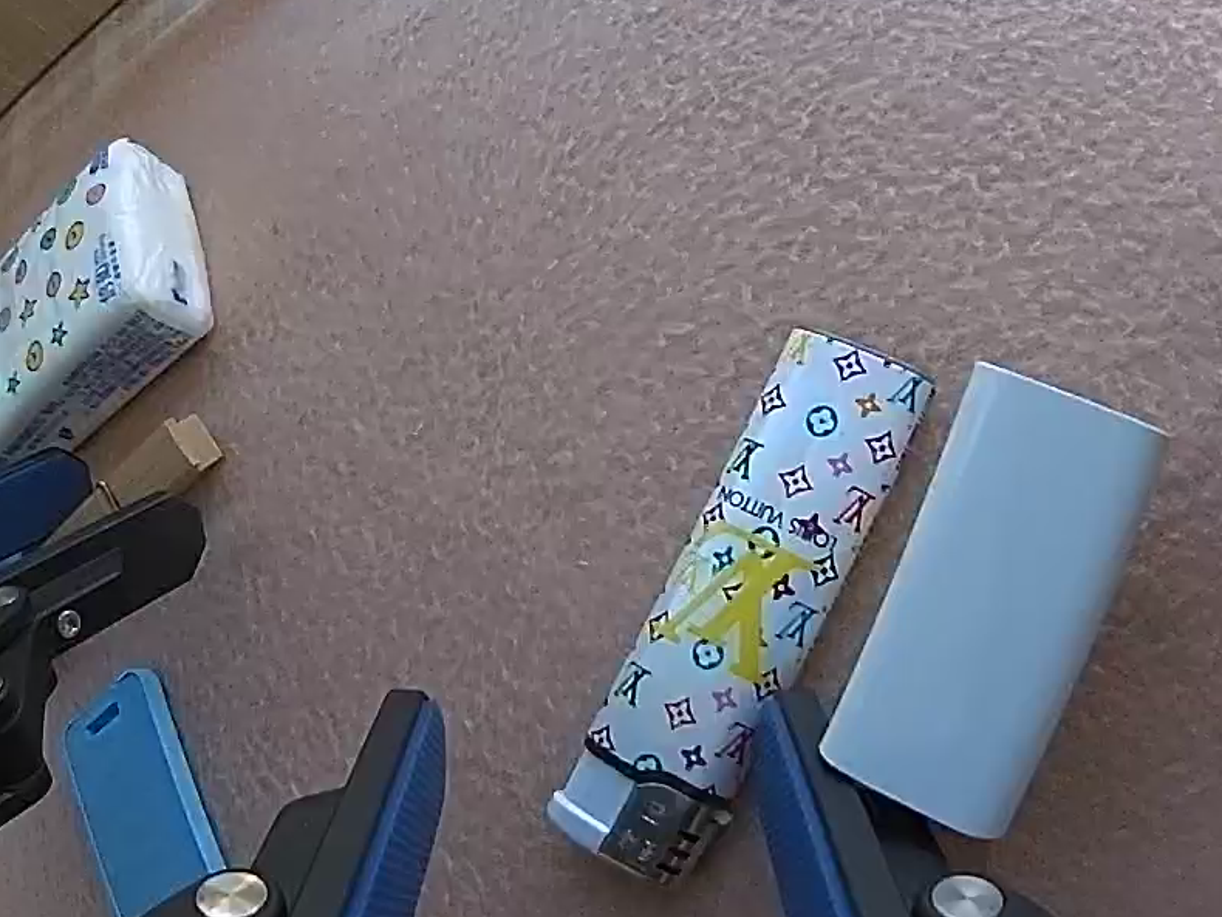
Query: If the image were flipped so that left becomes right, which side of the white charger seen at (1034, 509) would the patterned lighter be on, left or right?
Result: right
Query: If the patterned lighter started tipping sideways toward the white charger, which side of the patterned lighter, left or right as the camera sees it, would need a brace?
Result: right
